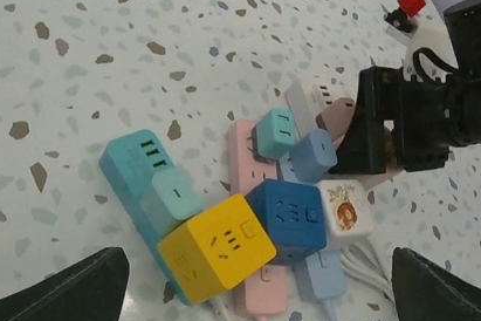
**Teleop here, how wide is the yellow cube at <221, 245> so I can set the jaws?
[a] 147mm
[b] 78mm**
[b]

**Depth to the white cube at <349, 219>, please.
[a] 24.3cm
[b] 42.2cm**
[b]

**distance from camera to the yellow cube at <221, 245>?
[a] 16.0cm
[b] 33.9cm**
[b]

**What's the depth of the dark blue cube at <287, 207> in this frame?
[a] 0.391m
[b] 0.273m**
[a]

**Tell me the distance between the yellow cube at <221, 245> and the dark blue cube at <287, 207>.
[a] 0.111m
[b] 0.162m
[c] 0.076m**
[c]

